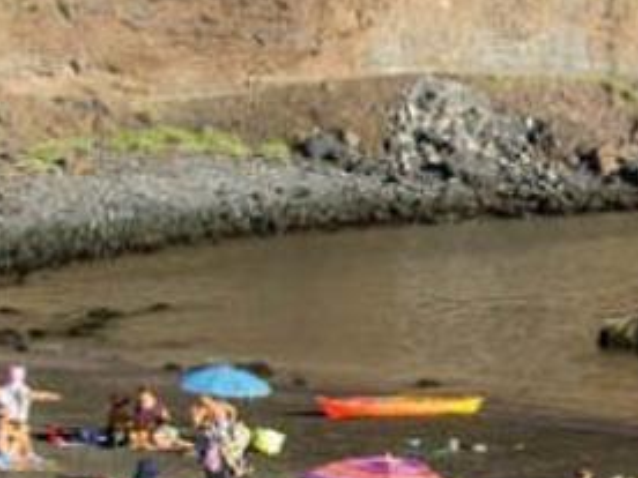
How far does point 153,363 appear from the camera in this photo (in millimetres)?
33164

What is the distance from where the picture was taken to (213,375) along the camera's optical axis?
76.9 ft

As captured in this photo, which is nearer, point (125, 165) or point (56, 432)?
point (56, 432)

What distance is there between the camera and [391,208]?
5926cm

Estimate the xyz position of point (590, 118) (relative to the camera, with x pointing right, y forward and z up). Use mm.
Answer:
(10258, 73926, 4578)

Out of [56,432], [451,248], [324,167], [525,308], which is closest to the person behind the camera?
[56,432]

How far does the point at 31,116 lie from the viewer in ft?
193

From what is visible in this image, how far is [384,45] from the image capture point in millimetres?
71237

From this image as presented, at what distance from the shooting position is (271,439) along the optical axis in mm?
23503

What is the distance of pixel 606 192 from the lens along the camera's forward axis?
65639mm

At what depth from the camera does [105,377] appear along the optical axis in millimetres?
31127

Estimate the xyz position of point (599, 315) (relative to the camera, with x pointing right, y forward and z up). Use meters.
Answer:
(5.65, 39.30, -1.54)

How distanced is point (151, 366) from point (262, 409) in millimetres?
5323

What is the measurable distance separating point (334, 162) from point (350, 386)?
1328 inches

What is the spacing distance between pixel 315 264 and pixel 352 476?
3262 centimetres

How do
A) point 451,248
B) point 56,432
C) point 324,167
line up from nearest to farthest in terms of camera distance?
point 56,432, point 451,248, point 324,167

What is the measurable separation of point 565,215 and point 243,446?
41466mm

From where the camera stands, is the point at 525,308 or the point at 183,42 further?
the point at 183,42

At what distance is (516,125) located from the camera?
234 feet

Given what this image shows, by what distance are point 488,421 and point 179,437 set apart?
4.74 m

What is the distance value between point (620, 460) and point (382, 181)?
4012 cm

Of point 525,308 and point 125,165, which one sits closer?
point 525,308

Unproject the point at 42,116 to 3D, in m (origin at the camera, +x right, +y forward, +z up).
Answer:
(-8.02, 59.25, 3.59)
